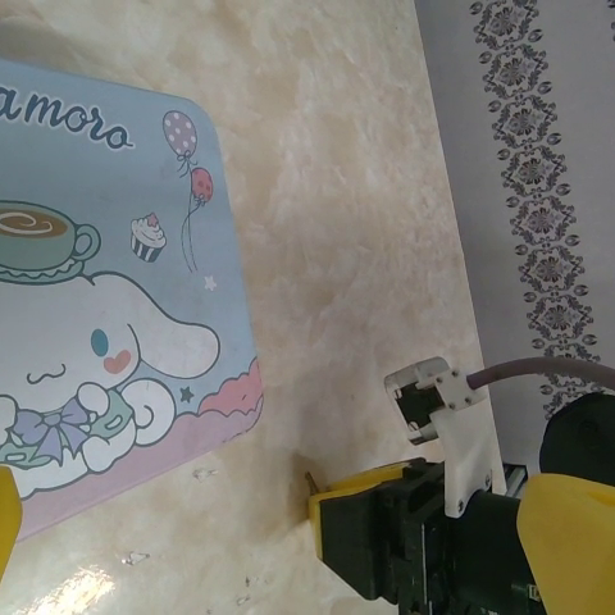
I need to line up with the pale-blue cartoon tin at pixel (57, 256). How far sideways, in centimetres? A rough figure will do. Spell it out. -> left by six centimetres
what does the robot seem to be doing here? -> it looks like a gripper is being moved around near a flat item on a table, but the exact task isn't clear.
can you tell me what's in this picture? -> a marbled tabletop seen from above, with a pastel cartoon-printed item on the left, black and yellow gripper hardware at the lower right, and a grey surface with a dark floral pattern along the right side.
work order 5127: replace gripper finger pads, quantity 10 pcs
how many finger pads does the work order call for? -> it calls for 10 pcs.
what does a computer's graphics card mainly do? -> it mainly renders images and video for the display.
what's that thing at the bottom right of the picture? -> it's a piece of black and yellow gripper hardware.
